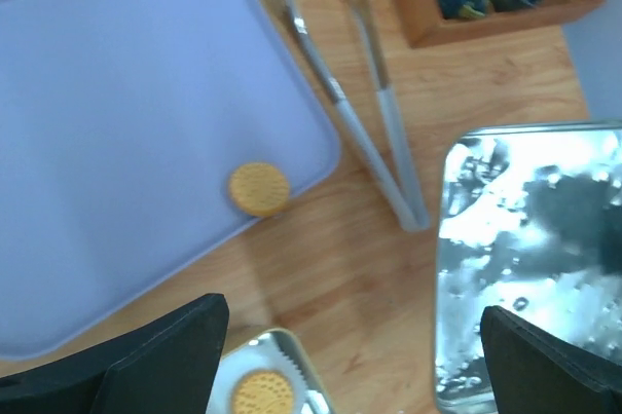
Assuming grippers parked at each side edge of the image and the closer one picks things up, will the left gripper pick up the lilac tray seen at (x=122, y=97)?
yes

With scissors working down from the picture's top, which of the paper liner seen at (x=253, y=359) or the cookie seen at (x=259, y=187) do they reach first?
the cookie

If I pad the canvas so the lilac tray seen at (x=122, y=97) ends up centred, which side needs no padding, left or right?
right

